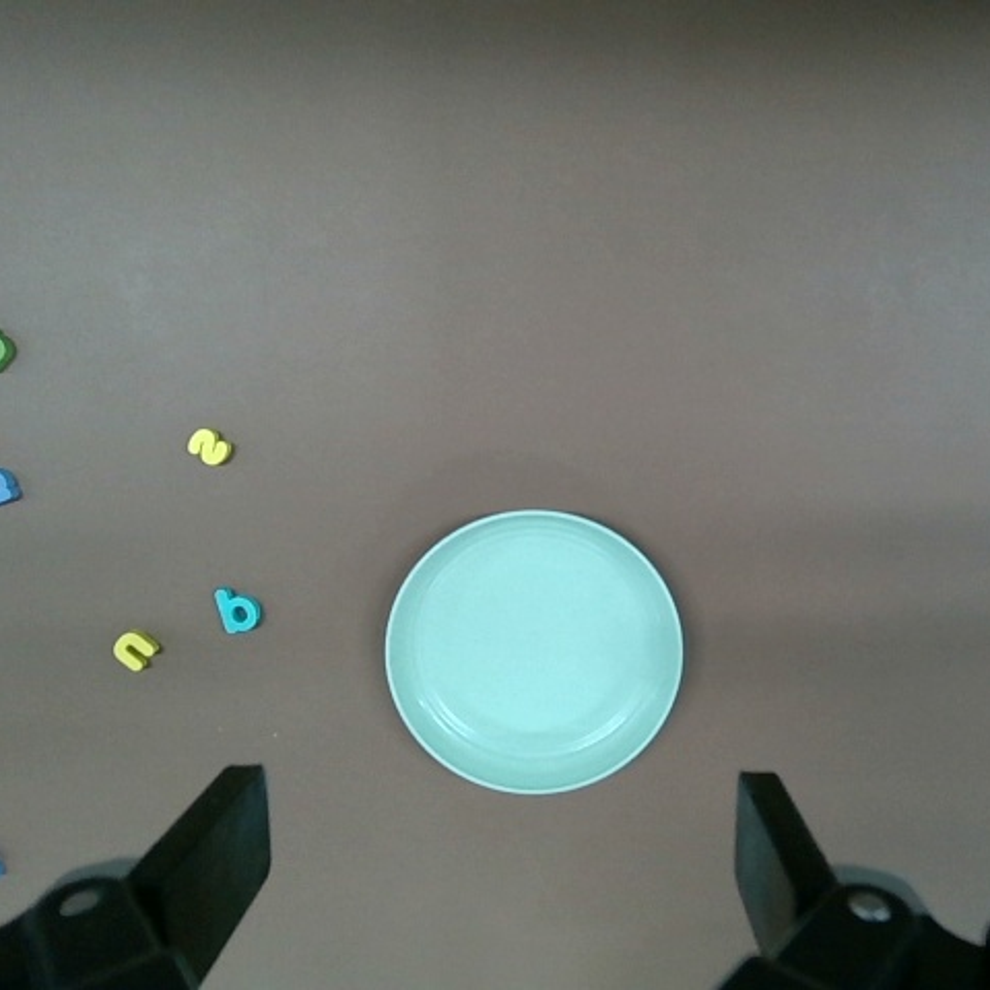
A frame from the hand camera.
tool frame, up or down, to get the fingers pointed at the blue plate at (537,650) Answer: down
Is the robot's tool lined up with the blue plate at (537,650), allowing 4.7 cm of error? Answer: nope
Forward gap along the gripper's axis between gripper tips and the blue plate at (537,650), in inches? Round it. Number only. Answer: 15
